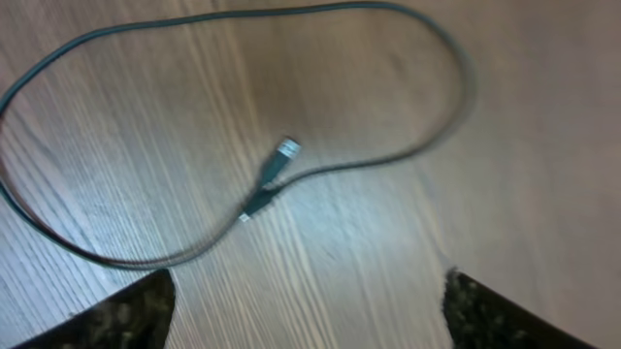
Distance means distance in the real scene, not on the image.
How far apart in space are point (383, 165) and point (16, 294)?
0.330 m

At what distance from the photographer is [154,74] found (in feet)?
0.791

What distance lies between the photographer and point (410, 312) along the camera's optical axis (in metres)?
0.301

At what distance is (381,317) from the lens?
299mm

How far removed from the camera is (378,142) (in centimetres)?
26.7

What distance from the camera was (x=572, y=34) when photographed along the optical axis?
0.264m

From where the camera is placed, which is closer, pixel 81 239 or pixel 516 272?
pixel 81 239

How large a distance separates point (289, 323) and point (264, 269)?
0.059m

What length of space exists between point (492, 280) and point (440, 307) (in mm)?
57

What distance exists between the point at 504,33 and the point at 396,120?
114 millimetres

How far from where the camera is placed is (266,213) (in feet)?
0.884

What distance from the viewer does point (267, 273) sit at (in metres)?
0.280

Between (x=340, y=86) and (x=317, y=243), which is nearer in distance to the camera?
(x=340, y=86)

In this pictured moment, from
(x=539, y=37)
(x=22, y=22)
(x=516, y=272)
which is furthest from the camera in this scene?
(x=516, y=272)

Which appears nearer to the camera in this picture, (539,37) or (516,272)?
(539,37)

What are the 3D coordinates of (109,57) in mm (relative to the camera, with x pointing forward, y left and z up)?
(236, 153, 89)

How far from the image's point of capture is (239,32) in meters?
0.241

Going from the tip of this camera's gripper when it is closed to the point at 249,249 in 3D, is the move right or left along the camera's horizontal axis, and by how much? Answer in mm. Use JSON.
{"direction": "left", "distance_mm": 53}

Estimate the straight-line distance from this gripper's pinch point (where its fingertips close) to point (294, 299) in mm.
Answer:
208

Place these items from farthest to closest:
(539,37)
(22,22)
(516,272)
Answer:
(516,272), (539,37), (22,22)

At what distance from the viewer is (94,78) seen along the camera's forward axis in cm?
23.8

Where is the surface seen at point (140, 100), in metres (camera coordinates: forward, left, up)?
(0.244, 0.133, 0.058)

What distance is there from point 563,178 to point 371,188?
18.3 centimetres

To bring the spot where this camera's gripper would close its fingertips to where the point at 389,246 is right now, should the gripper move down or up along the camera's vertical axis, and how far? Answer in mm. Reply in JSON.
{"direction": "down", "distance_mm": 31}

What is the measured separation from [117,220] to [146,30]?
0.153 m

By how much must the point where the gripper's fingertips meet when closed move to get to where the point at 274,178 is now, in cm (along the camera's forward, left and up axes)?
(16.9, 3.0, 3.1)

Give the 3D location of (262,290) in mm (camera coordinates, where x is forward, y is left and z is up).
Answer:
(283, 44, -104)
